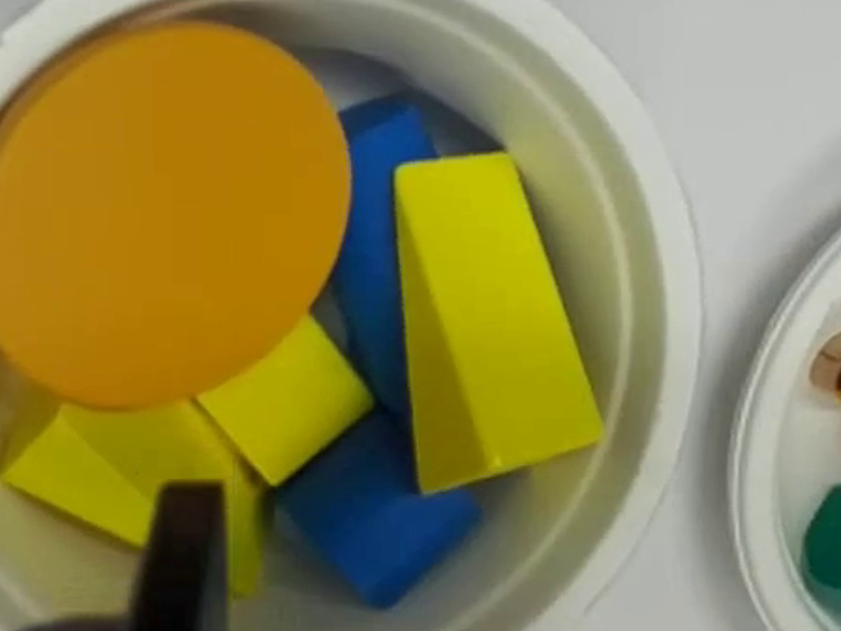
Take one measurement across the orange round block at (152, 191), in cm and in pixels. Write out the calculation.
Actual span ≈ 6.6 cm
Endpoints: (119, 33), (196, 393)
Span in the image = √((196 - 119)² + (393 - 33)²) = 368 px
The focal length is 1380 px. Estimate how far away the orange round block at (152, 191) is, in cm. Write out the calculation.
Distance from the camera = focal length × actual span / span in the image = 1380 × 6.6 / 368 = 24.8 cm
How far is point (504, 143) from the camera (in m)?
0.274
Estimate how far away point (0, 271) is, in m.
0.226
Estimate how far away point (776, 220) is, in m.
0.332
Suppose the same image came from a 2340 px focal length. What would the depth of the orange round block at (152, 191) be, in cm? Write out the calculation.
Distance from the camera = focal length × actual span / span in the image = 2340 × 6.6 / 368 = 42.0 cm
